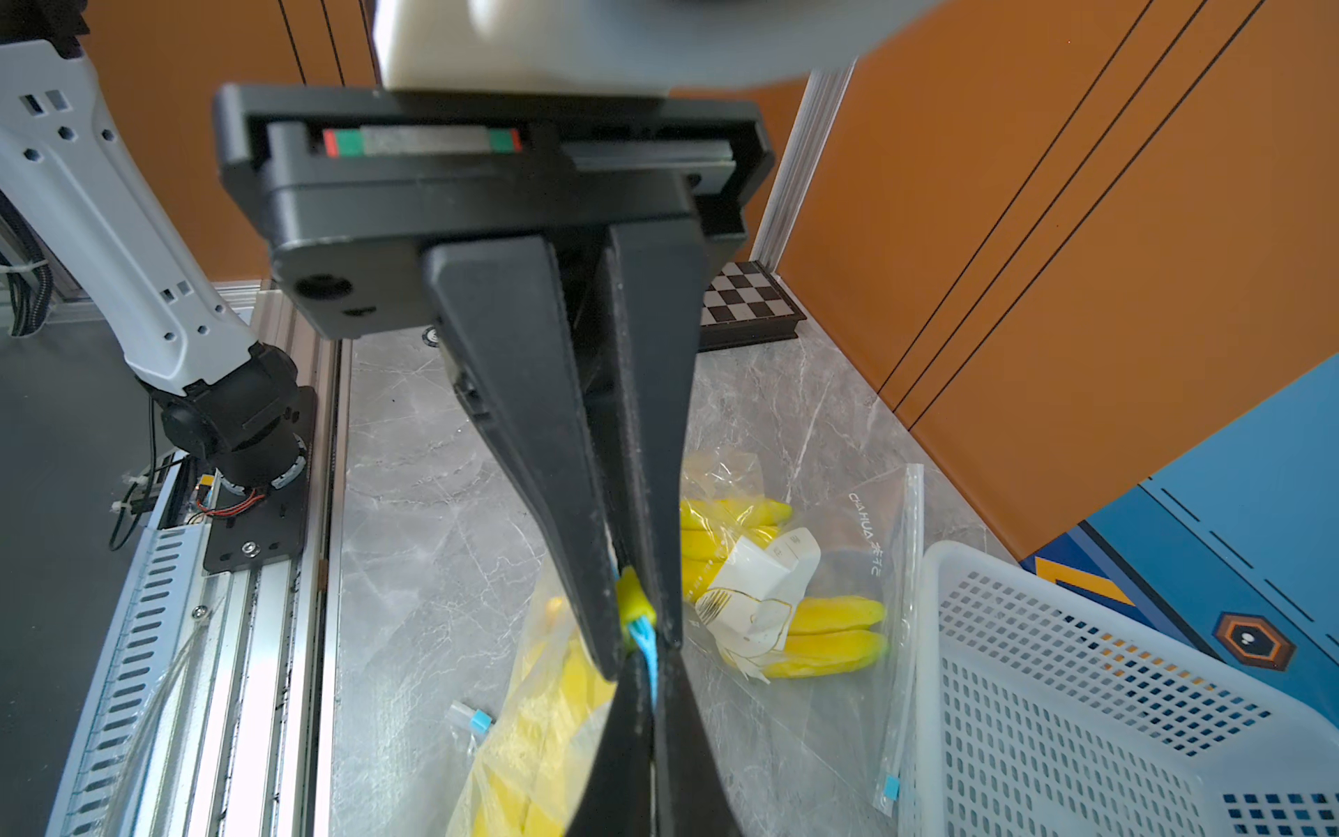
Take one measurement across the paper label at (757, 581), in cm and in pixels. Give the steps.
Real span ≈ 9.5 cm
Edges: (727, 656), (775, 540)
Span in pixels = sqrt((775 - 727)^2 + (656 - 540)^2) = 126 px
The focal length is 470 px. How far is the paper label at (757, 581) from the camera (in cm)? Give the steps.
Depth = focal length * real span / span in pixels = 470 * 9.5 / 126 = 35.4 cm
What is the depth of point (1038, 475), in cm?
55.2
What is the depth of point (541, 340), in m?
0.08
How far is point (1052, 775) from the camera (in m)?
0.41
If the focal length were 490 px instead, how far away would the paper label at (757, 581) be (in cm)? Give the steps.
Depth = focal length * real span / span in pixels = 490 * 9.5 / 126 = 36.9 cm
